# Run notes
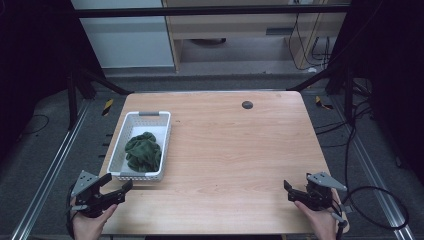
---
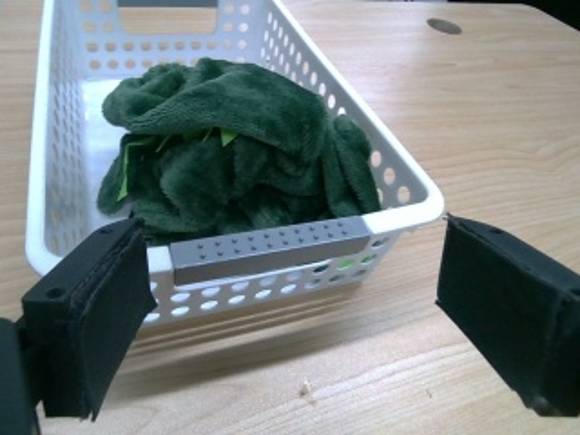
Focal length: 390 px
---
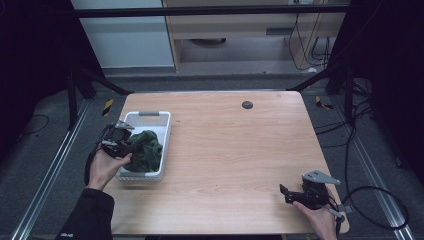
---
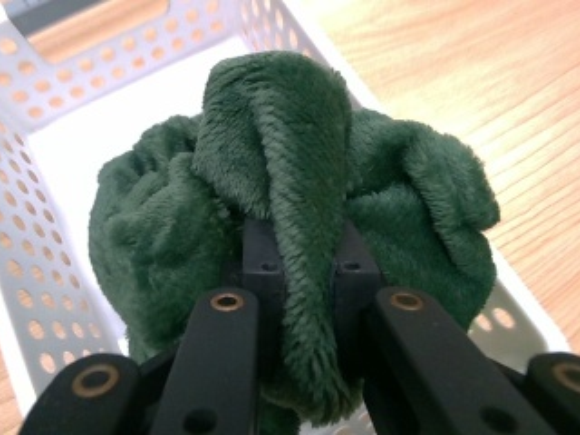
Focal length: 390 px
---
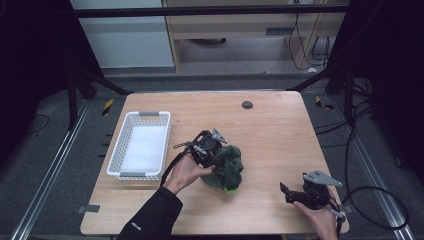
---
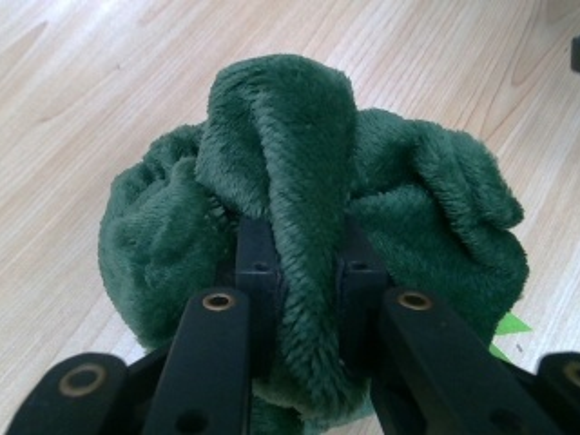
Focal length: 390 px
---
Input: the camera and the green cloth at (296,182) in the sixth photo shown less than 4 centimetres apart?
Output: No
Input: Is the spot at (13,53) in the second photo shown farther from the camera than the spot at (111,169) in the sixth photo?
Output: Yes
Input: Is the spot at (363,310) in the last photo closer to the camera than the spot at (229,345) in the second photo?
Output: Yes
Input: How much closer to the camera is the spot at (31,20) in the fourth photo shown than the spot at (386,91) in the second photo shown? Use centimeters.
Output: 21.8 centimetres
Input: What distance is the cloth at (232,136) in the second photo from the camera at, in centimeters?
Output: 18.5 centimetres
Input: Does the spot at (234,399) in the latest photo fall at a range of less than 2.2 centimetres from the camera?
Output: No
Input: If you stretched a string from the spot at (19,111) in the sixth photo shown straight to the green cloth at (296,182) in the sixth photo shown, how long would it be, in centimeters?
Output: 22.1 centimetres
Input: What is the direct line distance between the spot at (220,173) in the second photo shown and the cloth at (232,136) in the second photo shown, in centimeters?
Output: 1.9 centimetres
